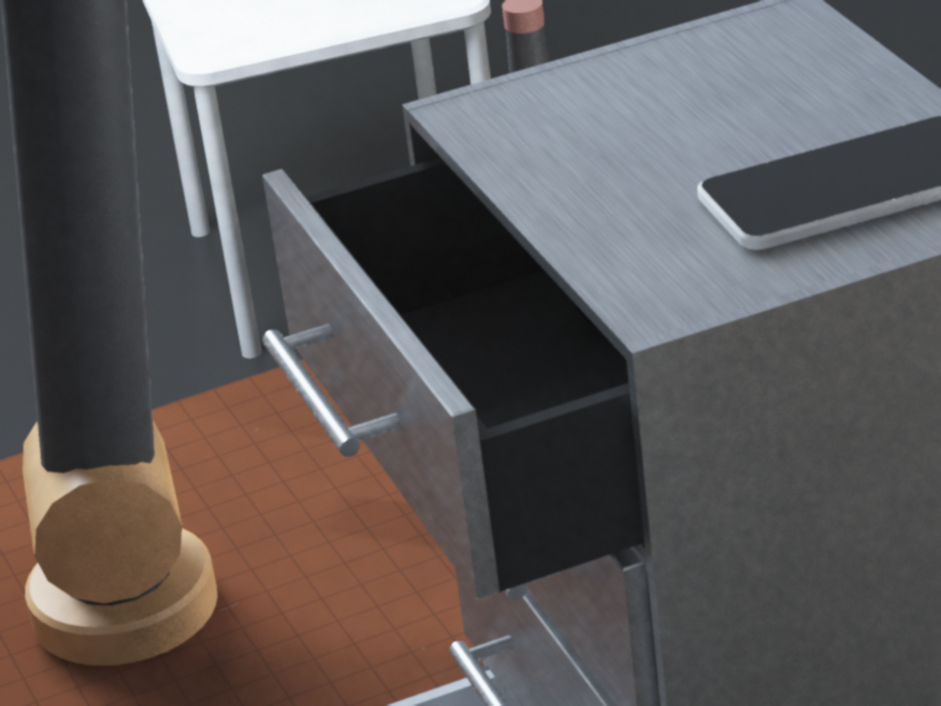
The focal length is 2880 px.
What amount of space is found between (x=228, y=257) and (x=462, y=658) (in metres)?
2.374

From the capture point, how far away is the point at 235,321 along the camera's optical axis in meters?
4.187

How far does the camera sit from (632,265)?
144.1cm

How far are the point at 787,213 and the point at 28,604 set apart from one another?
79.7cm

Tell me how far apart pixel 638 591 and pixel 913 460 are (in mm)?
156

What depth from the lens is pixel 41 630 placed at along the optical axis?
6.675 ft

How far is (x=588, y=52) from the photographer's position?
1.646 metres

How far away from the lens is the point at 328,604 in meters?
2.057

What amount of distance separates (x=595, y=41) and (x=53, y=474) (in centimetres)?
295.2

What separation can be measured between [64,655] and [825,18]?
739 mm

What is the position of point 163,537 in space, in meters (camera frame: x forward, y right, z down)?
(1.986, -0.212, 0.127)

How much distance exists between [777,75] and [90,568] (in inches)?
25.79

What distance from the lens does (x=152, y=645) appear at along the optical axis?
2.017 meters

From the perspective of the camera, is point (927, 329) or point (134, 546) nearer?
point (927, 329)

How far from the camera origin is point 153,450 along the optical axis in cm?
200.6

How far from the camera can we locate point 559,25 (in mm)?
4895

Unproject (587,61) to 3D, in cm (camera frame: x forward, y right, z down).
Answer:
(163.8, 6.7, -16.6)

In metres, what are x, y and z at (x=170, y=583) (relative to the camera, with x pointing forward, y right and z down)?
(2.040, -0.213, 0.163)

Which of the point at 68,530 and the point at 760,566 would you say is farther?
the point at 68,530

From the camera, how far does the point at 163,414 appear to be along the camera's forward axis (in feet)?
7.529
